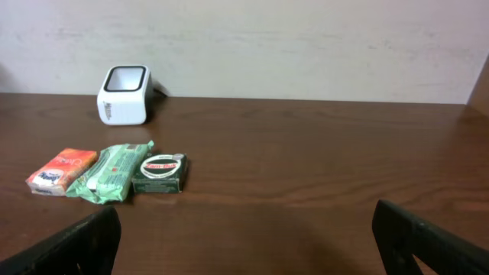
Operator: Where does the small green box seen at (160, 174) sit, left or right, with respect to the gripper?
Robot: Left.
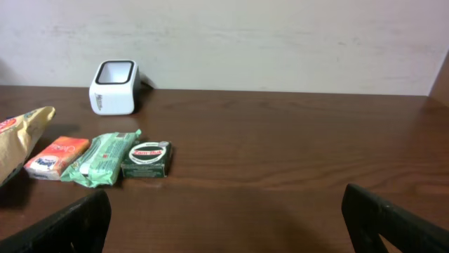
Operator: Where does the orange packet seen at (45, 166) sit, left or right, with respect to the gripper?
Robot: Left.
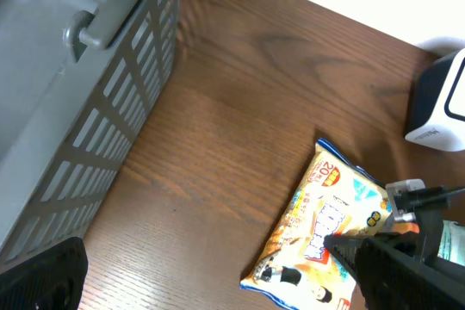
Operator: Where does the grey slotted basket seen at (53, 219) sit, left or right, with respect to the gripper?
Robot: Left.
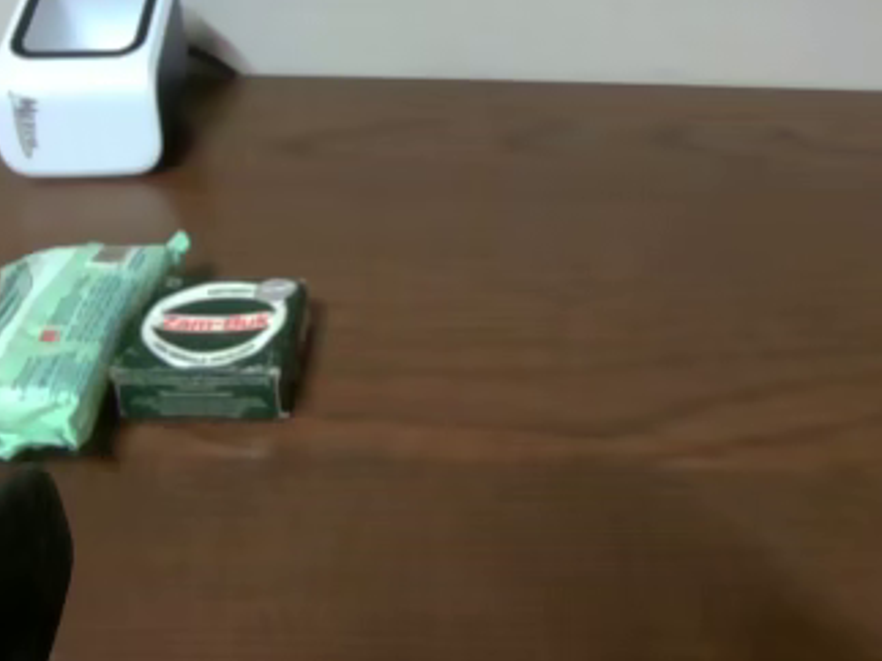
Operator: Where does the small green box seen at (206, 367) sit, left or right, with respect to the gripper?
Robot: Left.
